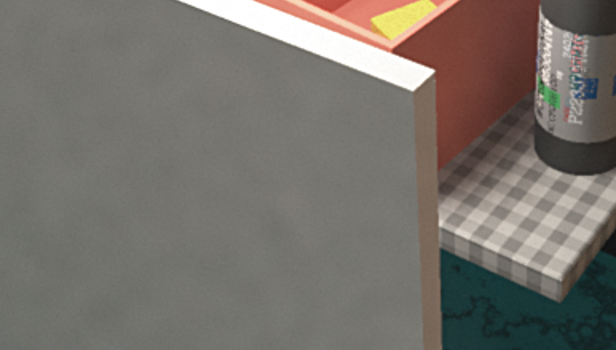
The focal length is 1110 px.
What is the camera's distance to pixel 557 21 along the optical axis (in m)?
0.902

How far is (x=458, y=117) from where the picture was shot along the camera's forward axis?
100.6cm

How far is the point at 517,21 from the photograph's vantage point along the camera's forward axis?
1.015 m

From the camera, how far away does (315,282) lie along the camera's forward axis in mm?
725

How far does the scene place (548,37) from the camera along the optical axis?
92.3 centimetres

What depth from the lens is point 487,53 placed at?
3.271 feet

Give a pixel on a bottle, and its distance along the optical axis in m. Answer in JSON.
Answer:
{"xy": [591, 13], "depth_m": 0.878}

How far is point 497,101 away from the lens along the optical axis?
41.30 inches

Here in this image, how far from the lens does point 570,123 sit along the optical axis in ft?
3.148
